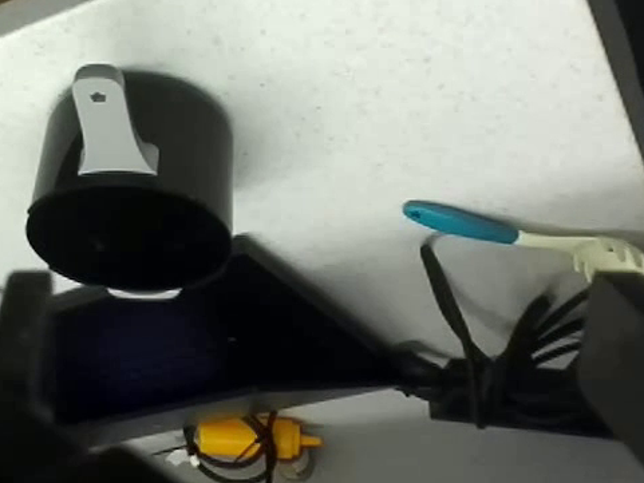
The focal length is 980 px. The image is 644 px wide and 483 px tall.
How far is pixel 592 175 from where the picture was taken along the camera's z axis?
24.44 inches

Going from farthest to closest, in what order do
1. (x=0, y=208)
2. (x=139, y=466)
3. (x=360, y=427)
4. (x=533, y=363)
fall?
1. (x=360, y=427)
2. (x=533, y=363)
3. (x=0, y=208)
4. (x=139, y=466)

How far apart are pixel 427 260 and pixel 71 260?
271 millimetres

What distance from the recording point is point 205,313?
0.764 meters

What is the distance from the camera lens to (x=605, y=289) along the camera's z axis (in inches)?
6.50

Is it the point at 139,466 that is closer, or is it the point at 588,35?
the point at 139,466

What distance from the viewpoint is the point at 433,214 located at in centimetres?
65.0

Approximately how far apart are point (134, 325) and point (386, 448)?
31.6 cm

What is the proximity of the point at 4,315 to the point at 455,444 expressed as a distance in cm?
85.8

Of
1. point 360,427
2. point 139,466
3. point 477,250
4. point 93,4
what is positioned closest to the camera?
point 139,466

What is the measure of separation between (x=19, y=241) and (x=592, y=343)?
56.6 centimetres

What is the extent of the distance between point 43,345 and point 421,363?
731 mm

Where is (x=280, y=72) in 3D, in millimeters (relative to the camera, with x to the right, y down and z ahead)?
(-22, -90, 528)

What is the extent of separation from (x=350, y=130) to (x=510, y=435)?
18.06 inches

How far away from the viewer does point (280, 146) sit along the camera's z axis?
1.940 ft

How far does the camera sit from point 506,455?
36.92 inches

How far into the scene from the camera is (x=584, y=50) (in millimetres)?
520

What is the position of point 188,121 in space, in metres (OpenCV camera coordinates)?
(-0.069, -0.062, 0.504)

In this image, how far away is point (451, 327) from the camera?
755mm

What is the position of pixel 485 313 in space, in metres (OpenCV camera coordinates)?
(0.119, 0.053, 0.785)

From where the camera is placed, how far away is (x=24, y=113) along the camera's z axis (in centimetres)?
54.3

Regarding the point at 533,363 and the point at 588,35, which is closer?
the point at 588,35
